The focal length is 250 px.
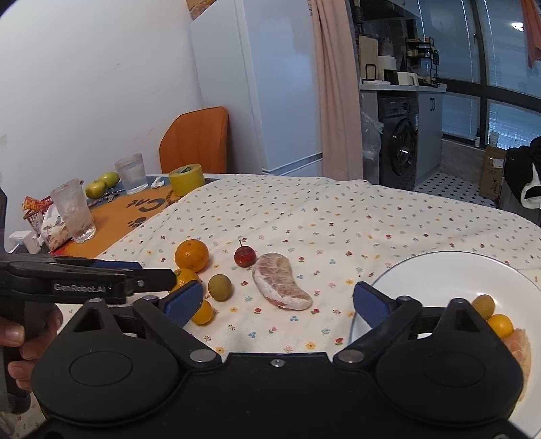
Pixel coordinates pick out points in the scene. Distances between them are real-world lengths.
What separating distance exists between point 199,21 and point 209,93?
1.361 feet

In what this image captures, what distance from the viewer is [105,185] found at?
0.671 meters

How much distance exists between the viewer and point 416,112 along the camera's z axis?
1.606 m

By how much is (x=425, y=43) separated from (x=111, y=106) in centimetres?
271.0

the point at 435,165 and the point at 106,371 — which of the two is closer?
the point at 106,371

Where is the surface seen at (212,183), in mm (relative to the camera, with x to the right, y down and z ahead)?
(-143, -87, 529)

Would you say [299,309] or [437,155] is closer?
[299,309]

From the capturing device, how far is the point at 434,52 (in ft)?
5.545

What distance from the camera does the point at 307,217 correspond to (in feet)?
1.240

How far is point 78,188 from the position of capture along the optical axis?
0.392m

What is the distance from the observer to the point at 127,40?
33.81 inches

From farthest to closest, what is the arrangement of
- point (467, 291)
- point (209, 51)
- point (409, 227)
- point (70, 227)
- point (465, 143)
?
1. point (465, 143)
2. point (209, 51)
3. point (70, 227)
4. point (409, 227)
5. point (467, 291)

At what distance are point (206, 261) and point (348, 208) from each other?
232 mm

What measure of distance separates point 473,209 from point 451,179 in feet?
7.364

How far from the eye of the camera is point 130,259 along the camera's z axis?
33.9cm

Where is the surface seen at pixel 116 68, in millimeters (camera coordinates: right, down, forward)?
(-819, -785, 893)

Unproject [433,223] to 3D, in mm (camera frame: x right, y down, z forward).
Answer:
(230, -1, 323)

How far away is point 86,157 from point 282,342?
129.5 cm

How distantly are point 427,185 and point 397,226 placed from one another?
2085mm

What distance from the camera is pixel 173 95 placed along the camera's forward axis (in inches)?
45.06

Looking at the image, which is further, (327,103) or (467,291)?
(327,103)

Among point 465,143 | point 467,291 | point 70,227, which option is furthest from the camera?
point 465,143

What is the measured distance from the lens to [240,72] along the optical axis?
2.913 feet
